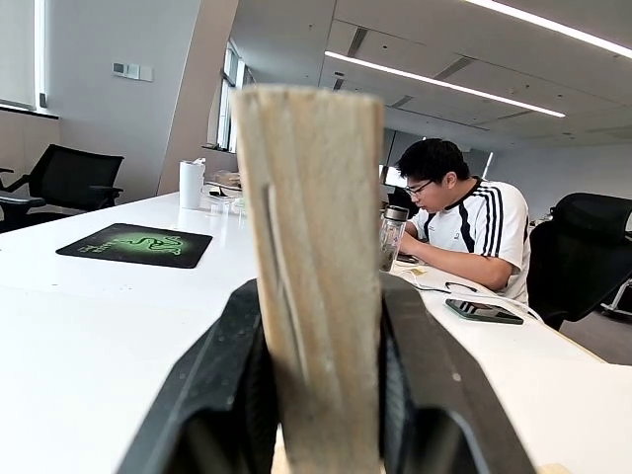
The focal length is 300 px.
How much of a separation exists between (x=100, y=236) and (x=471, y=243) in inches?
41.58

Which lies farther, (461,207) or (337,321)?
(461,207)

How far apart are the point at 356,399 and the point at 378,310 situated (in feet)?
0.065

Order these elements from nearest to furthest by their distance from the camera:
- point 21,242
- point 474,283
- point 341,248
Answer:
point 341,248 → point 21,242 → point 474,283

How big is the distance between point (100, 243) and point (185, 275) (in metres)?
0.224

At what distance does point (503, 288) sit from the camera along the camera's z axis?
0.928 metres

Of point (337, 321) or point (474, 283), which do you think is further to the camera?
point (474, 283)

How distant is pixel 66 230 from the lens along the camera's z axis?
0.639m

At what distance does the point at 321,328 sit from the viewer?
0.195 feet

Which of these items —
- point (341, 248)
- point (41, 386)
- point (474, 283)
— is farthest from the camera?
point (474, 283)

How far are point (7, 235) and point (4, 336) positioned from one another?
1.264 ft

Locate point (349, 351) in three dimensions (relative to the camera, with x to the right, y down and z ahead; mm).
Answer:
(5, 19, 61)

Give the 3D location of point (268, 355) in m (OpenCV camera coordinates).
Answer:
(-0.011, 0.020, 0.063)

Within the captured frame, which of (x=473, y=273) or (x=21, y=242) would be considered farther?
(x=473, y=273)

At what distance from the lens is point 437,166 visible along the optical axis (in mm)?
1073

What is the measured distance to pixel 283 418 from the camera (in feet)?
0.216

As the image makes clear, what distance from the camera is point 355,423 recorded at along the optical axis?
0.065 metres

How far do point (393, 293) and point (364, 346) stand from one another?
1.6 cm

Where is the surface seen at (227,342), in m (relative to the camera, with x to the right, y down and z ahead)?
(-0.019, 0.016, 0.059)

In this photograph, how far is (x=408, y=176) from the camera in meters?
1.131

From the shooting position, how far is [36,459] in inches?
7.89

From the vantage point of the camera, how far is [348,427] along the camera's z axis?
0.065 meters

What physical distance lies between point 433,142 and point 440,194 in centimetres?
18.6
